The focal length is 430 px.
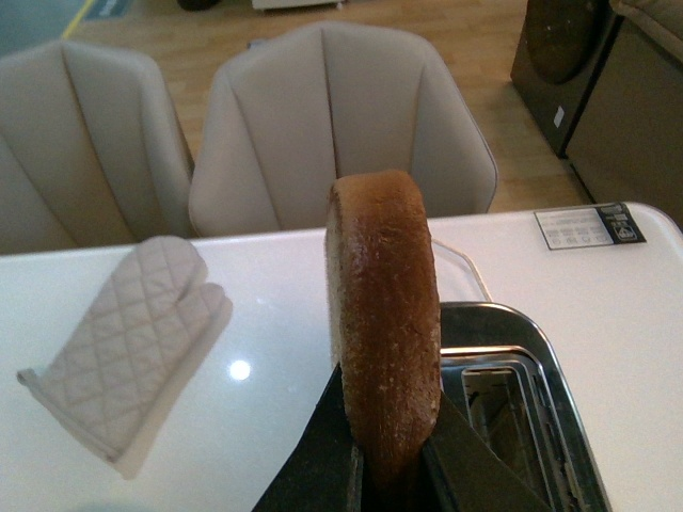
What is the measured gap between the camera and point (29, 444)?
46.9cm

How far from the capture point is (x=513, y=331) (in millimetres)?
304

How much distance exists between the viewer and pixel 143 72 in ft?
2.20

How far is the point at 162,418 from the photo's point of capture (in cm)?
47.6

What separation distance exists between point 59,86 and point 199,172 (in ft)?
1.02

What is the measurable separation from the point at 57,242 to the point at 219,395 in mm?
598

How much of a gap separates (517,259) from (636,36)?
3.838 ft

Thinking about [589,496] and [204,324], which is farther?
[204,324]

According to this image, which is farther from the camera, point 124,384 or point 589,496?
point 124,384

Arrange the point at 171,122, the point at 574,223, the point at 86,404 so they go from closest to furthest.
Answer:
the point at 86,404 < the point at 574,223 < the point at 171,122

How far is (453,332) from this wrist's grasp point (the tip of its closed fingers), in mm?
219

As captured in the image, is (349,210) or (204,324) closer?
(349,210)

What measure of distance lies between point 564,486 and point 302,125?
1.985 ft

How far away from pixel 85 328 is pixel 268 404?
0.24m

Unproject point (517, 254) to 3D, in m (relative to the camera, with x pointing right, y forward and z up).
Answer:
(0.240, 0.580, 0.009)

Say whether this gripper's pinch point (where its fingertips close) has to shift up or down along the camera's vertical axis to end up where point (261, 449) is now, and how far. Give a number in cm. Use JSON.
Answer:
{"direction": "down", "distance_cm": 17.9}

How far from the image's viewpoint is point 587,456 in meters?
0.26

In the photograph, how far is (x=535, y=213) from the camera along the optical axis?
2.034 feet

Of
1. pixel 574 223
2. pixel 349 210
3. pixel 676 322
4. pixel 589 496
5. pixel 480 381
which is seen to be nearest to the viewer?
pixel 349 210

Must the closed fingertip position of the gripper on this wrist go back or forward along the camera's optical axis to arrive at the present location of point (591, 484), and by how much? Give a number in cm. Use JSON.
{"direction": "forward", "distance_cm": 14.4}

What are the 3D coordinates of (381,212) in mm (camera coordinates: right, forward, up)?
(7, 78, 9)

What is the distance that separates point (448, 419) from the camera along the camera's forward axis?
74mm

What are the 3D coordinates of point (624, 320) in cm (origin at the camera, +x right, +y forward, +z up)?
(34.6, 51.4, -7.3)

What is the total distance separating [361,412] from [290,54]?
68.0 centimetres

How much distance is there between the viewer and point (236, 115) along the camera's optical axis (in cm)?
65.4

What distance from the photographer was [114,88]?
689 mm

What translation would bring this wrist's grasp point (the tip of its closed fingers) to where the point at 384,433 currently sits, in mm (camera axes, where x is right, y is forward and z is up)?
(-1, -32, -5)
